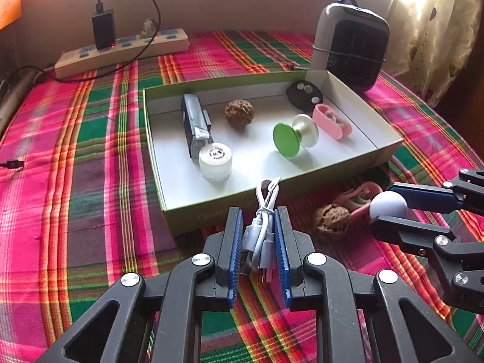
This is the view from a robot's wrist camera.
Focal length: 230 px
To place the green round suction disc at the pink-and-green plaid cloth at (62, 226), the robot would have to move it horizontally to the left in the image.
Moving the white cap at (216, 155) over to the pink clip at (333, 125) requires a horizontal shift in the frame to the right.
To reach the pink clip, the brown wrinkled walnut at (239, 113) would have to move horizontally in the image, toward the right.
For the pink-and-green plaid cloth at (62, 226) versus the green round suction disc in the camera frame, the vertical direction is down.
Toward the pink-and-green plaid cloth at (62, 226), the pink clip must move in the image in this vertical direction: down.
